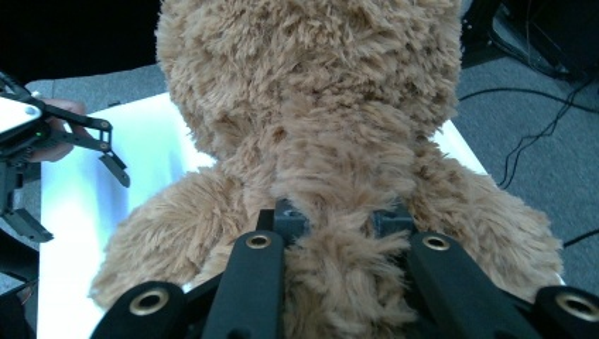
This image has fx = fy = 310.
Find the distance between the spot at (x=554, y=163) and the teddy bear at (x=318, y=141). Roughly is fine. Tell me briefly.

Between the spot at (x=554, y=163) and the teddy bear at (x=318, y=141), the distance is 1448 mm.

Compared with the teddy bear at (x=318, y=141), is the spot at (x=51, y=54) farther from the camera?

Yes.

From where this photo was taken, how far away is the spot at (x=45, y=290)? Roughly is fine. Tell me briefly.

The camera is separated from the spot at (x=45, y=290) by 367 mm.

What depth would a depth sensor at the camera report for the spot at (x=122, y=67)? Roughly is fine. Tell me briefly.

In this image, the depth of the spot at (x=122, y=67) is roughly 1151 mm.

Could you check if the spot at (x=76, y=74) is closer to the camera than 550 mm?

No.

